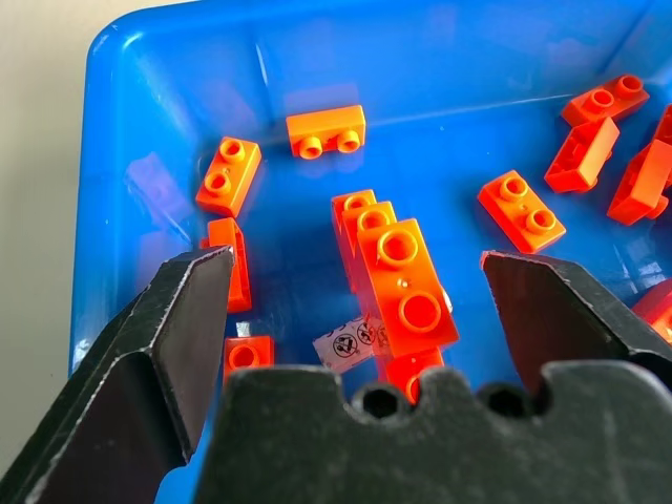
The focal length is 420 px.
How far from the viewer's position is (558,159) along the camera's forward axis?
0.541 ft

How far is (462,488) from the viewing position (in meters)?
0.041

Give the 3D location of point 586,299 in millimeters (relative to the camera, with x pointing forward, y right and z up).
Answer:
(67, 42, -8)

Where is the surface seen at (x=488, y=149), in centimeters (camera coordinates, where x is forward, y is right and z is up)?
(17.6, 6.7, 4.3)

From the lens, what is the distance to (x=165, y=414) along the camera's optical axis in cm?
6.5

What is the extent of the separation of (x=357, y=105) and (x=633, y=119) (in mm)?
120

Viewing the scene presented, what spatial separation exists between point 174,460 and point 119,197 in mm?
74

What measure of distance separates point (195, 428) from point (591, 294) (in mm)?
71

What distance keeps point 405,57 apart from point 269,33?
0.051 m

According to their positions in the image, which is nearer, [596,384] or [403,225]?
[596,384]

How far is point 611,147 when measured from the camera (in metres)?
0.164

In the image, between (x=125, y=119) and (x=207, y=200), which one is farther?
(x=207, y=200)

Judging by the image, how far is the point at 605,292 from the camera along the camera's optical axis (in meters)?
0.070

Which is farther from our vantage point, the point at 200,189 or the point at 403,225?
the point at 200,189

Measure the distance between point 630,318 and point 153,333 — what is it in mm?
73

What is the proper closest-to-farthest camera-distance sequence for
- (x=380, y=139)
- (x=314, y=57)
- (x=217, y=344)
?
(x=217, y=344)
(x=314, y=57)
(x=380, y=139)

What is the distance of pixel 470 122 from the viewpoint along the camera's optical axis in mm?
181

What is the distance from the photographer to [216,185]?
0.167 m

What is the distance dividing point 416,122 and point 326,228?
6.4cm

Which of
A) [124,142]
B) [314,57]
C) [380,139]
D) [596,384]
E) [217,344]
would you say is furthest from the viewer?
[380,139]

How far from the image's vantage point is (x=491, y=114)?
18.3 centimetres

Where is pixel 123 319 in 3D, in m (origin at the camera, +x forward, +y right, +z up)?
(0.065, -0.033, -0.011)

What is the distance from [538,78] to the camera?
0.571ft
